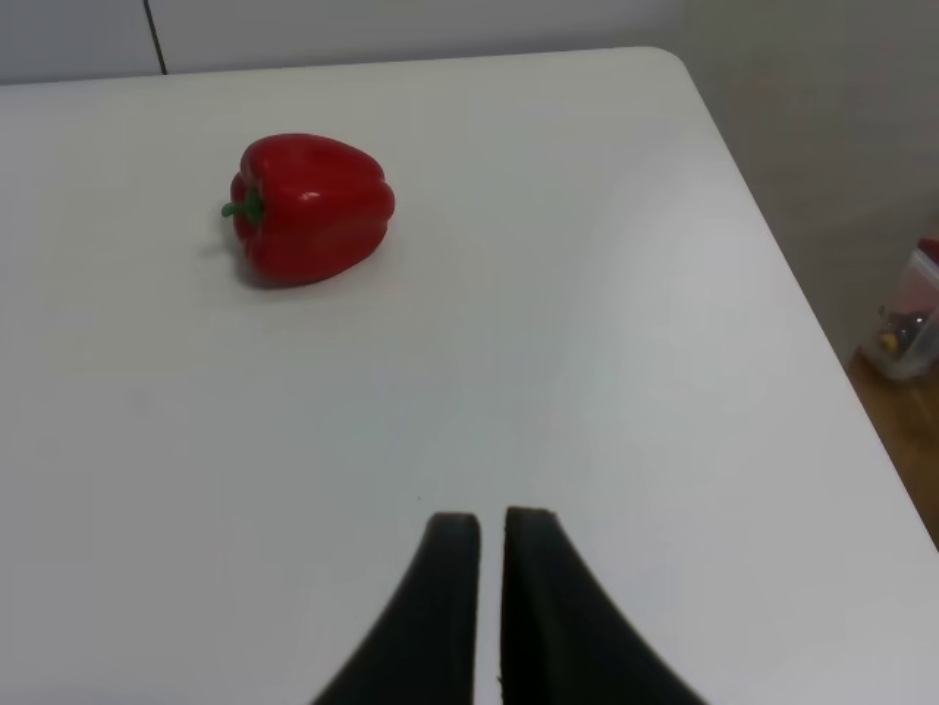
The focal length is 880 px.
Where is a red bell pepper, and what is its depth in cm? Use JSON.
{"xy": [311, 206], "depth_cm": 48.3}
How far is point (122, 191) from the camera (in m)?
0.57
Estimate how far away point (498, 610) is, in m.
0.40
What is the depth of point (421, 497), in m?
0.44
